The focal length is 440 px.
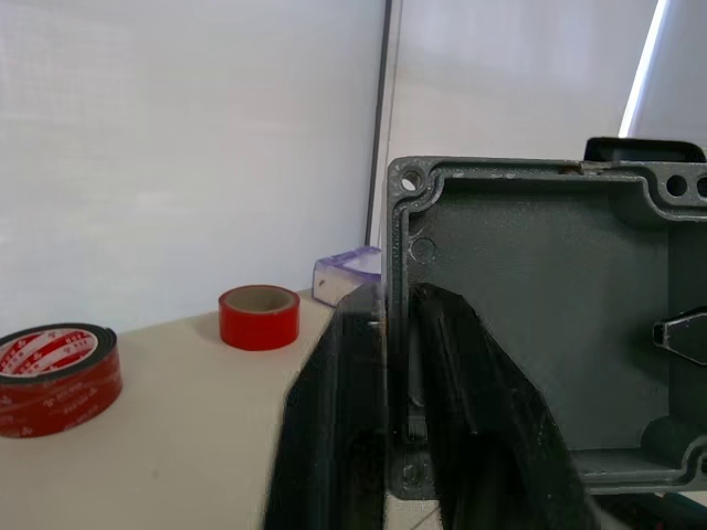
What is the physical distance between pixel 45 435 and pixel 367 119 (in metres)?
0.772

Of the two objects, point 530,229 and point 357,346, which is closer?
point 357,346

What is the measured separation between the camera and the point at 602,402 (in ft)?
0.354

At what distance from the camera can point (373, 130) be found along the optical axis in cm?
95.5

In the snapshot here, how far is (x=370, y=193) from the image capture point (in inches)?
40.44

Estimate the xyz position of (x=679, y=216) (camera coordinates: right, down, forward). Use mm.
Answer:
(74, -11, 99)

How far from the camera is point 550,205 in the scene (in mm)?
107

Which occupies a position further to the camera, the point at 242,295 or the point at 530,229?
the point at 242,295

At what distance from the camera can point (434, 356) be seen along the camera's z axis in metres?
0.070

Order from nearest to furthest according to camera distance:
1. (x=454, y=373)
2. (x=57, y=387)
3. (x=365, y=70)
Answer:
(x=454, y=373), (x=57, y=387), (x=365, y=70)

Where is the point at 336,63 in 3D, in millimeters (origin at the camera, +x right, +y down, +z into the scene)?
(-38, -377, 814)

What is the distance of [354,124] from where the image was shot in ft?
2.948

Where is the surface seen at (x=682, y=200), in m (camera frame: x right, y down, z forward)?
(0.074, -0.014, 0.097)

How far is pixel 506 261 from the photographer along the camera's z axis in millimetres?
107

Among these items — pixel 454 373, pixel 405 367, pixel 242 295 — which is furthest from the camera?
pixel 242 295

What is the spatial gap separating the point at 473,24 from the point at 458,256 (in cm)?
87.8

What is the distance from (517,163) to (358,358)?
58mm

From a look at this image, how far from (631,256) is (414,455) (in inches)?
2.90

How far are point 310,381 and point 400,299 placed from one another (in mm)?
30

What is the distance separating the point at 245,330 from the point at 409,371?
1.442ft

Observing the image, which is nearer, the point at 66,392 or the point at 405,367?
the point at 405,367

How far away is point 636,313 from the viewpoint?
10.9 cm

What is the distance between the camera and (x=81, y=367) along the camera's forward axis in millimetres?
357
